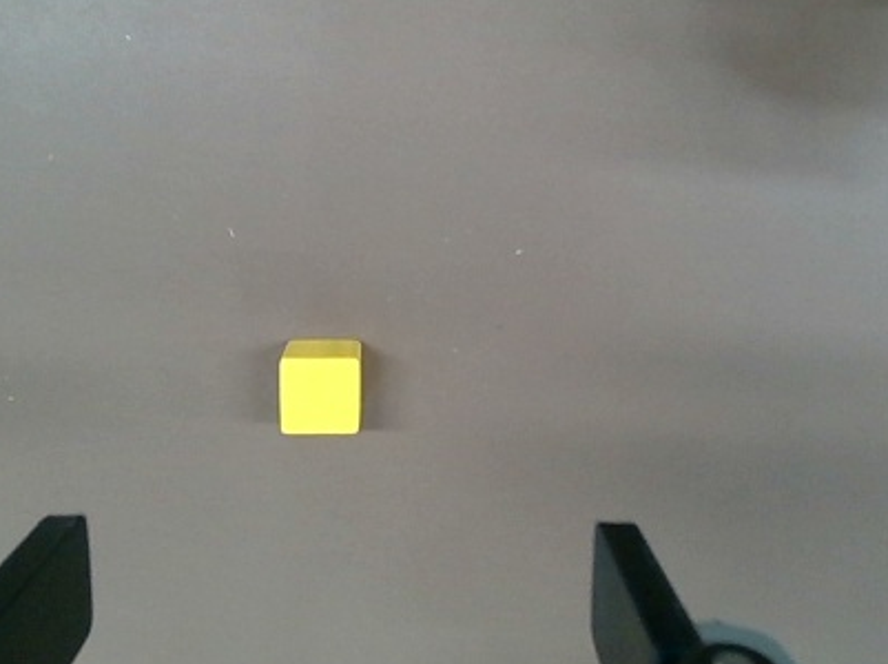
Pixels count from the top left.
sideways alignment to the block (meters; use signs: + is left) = +0.04
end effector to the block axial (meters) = 0.36
